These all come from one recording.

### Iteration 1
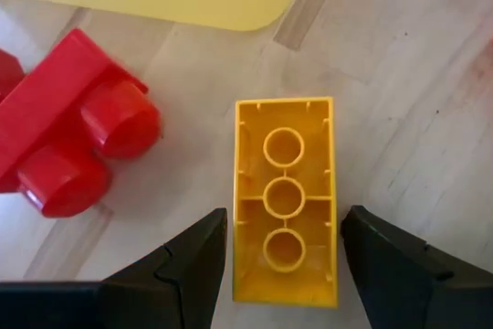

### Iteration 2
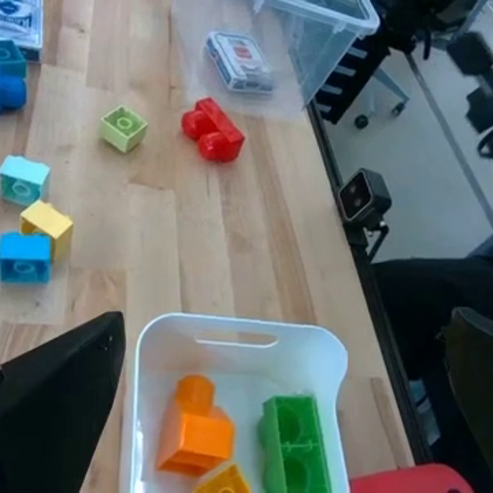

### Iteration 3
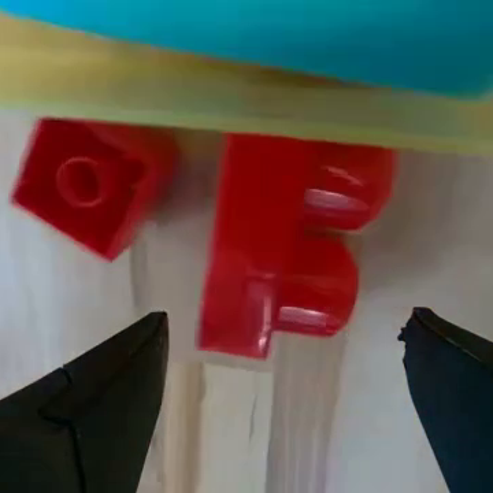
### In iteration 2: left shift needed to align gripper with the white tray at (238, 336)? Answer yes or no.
Yes

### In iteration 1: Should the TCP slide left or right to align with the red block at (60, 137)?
Left

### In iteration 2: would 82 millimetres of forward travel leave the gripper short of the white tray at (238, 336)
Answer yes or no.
Yes

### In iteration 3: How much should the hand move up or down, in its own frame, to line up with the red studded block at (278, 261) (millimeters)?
19 millimetres up

